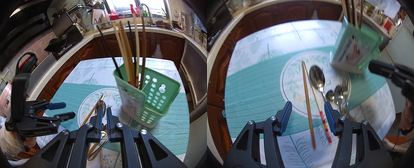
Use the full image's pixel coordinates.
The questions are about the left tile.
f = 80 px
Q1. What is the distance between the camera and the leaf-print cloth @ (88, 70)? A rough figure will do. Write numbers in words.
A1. Forty-six centimetres.

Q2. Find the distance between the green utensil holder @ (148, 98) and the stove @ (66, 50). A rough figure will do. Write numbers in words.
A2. Eighty-five centimetres.

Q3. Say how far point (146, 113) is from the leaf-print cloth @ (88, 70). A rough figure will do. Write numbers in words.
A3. Forty centimetres.

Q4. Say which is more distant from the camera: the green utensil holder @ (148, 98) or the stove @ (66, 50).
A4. The stove.

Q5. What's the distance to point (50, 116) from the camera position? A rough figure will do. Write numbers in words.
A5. Thirty-one centimetres.

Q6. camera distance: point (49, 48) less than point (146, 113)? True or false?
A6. False.

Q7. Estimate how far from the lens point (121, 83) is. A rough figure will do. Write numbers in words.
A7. Fourteen centimetres.

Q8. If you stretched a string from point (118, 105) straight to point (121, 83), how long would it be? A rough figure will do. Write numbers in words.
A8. Thirteen centimetres.

